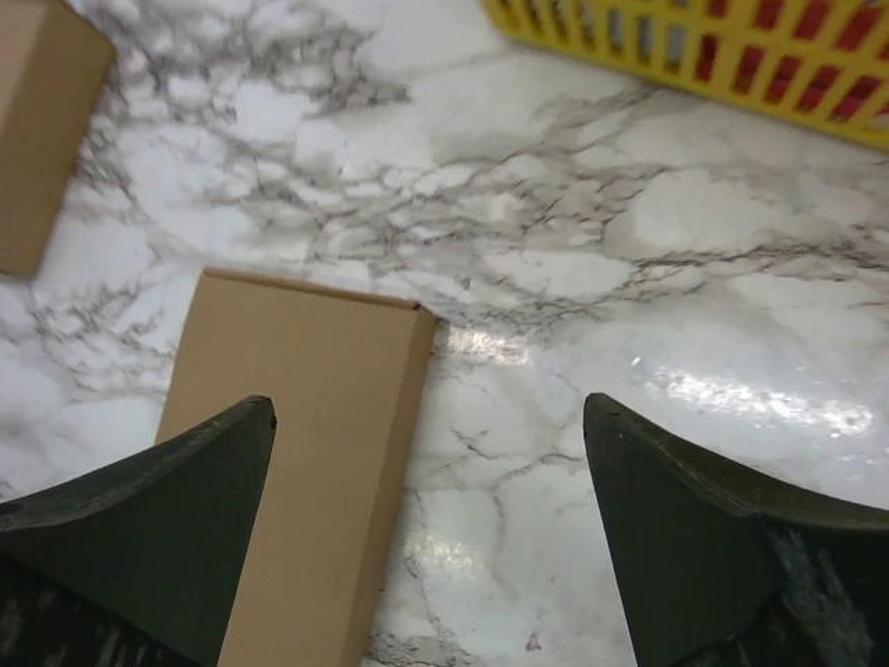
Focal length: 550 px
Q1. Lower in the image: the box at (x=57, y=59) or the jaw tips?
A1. The jaw tips.

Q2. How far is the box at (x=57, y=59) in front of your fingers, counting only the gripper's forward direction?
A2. ~29.1 centimeters.

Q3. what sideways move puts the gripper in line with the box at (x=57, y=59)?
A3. Left 25.0 centimeters.

